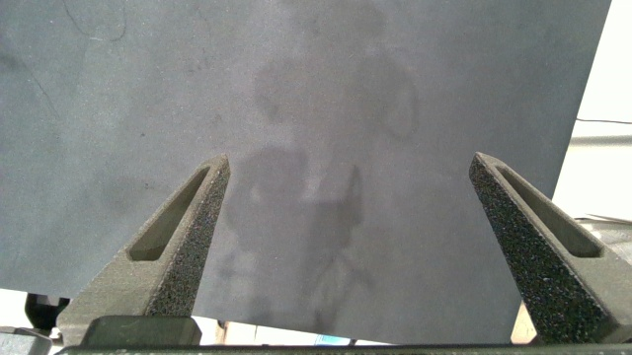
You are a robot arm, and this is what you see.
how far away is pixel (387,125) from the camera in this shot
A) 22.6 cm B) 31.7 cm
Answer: B
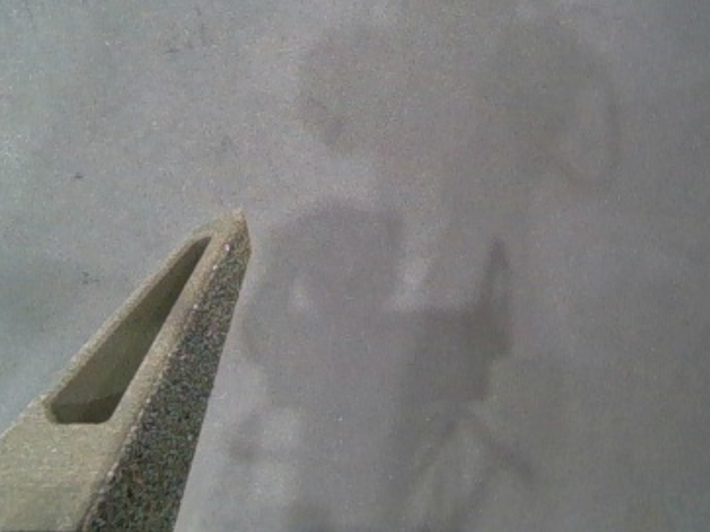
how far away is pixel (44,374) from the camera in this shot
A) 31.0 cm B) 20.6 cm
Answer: A
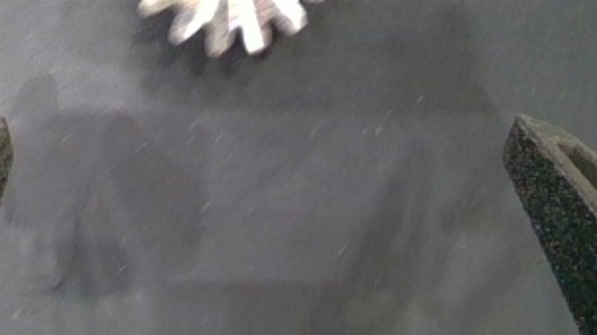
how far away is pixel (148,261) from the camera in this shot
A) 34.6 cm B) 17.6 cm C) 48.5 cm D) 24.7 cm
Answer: B
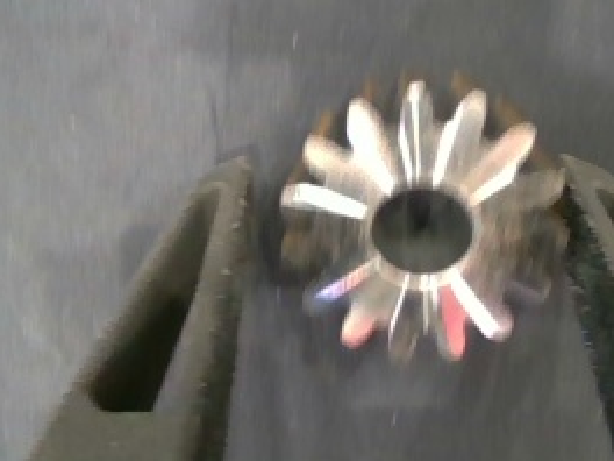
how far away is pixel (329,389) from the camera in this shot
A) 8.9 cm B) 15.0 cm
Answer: B
